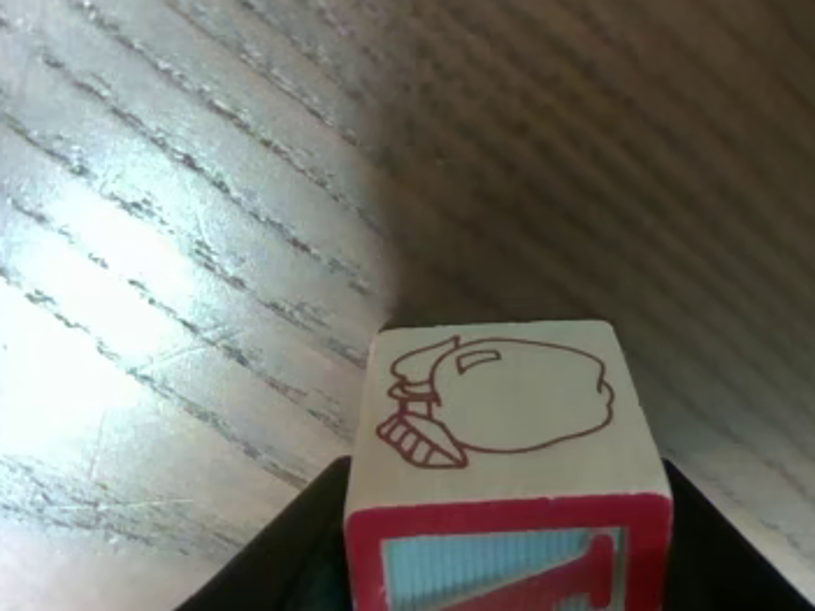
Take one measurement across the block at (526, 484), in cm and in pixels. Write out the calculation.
Real span ≈ 3.0 cm
Endpoints: (349, 484), (667, 484)
Span in the image = 667 - 349 = 318 px
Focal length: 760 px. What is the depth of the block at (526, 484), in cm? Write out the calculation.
Distance = focal length × real span / span in the image = 760 × 3.0 / 318 = 7.2 cm
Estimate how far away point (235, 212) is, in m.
0.09
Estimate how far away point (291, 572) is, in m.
0.07
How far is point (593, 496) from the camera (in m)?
0.07
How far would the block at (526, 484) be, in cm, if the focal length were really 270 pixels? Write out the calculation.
Distance = focal length × real span / span in the image = 270 × 3.0 / 318 = 2.5 cm
